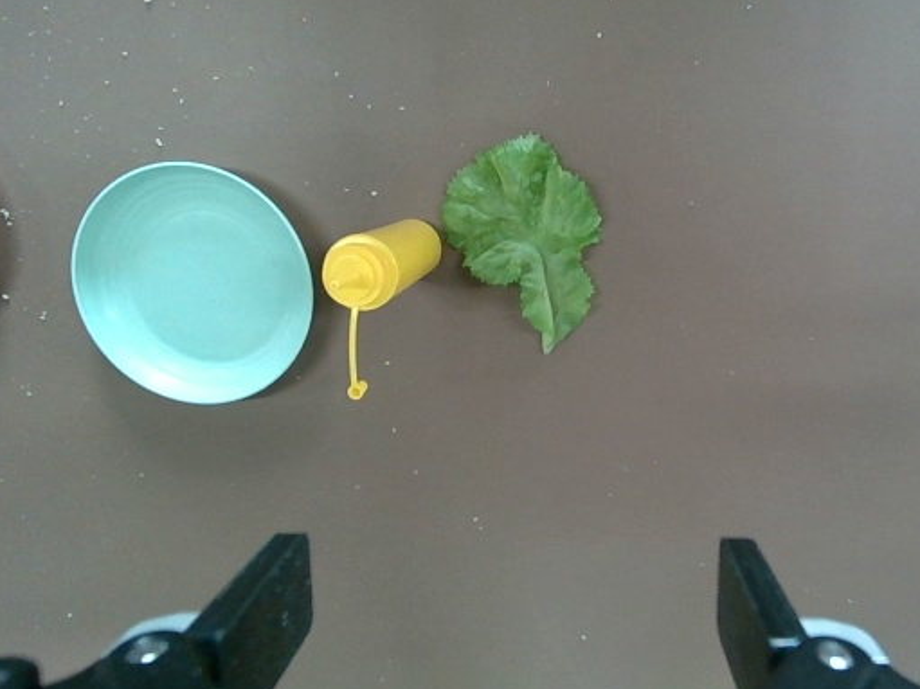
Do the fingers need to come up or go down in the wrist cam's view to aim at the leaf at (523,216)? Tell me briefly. Move the hand up.
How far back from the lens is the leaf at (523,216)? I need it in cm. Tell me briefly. Somewhere near 55.2 centimetres.
